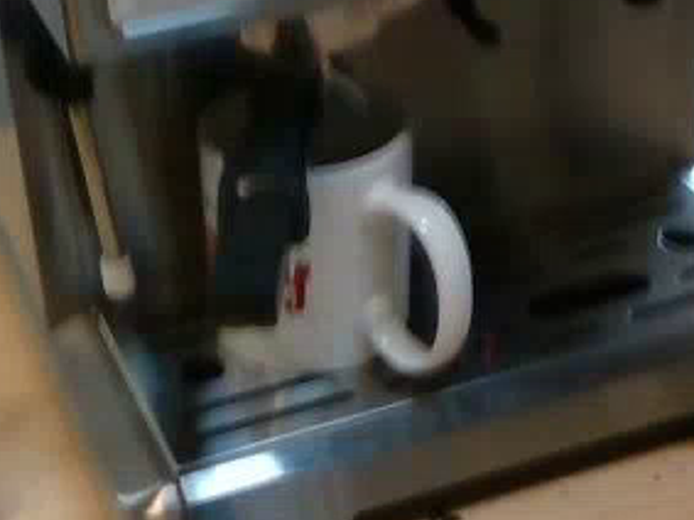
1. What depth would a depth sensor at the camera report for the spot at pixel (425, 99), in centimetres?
63.5 cm
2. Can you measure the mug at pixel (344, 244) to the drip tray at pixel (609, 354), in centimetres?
12.2 cm
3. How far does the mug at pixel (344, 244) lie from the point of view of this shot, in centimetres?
54.7 cm
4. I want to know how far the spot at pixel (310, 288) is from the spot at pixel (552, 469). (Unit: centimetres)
14.1 cm
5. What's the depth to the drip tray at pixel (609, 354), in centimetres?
59.4 cm
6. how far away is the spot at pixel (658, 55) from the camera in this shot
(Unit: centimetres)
67.7 cm
